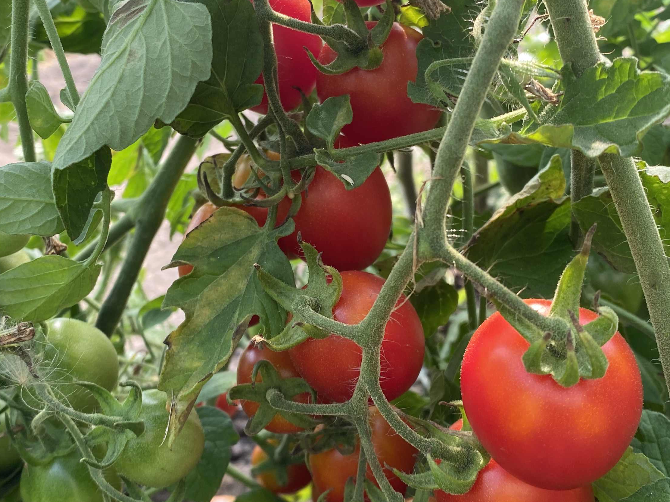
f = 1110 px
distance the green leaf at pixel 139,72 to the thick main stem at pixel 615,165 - 6 inches.
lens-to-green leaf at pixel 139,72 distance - 13 inches.
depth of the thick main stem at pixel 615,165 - 13 inches.
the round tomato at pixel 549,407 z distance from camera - 12 inches.
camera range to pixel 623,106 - 12 inches.
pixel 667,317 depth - 13 inches.
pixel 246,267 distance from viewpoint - 14 inches.
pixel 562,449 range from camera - 12 inches.
